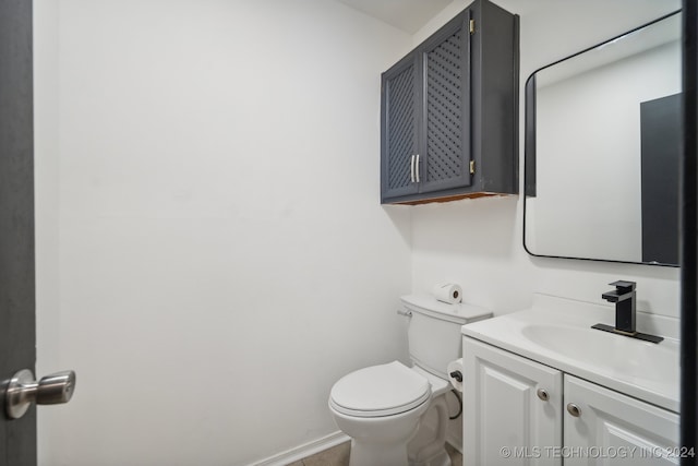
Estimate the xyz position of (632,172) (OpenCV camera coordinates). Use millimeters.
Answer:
(997, -211, 1054)

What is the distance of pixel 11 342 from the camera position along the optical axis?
41cm

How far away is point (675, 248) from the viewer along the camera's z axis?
962 mm

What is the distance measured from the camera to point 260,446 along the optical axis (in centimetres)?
151

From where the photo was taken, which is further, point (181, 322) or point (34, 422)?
point (181, 322)

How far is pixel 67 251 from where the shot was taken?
1.16 meters

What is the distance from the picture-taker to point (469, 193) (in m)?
1.36

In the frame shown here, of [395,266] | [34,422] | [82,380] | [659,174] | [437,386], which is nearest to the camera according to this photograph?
[34,422]

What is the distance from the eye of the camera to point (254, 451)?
150 cm

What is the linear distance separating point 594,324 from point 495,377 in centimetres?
46

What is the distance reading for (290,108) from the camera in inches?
62.7

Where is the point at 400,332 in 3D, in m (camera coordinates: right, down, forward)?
(0.34, 0.65, 1.95)

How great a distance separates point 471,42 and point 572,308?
3.89 ft

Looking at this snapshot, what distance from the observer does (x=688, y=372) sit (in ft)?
0.85

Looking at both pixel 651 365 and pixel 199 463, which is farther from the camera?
pixel 199 463

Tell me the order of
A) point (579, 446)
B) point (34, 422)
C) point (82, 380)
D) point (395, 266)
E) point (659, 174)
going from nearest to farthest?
point (34, 422) < point (579, 446) < point (659, 174) < point (82, 380) < point (395, 266)

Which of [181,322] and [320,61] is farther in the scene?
[320,61]

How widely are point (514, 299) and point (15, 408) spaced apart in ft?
5.21

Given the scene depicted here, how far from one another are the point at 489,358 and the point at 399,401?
50cm

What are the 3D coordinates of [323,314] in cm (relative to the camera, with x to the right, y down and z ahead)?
(-14, 46, 169)

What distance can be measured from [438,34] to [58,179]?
5.68 ft

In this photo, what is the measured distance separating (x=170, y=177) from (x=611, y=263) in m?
1.81

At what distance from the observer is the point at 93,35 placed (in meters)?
1.18
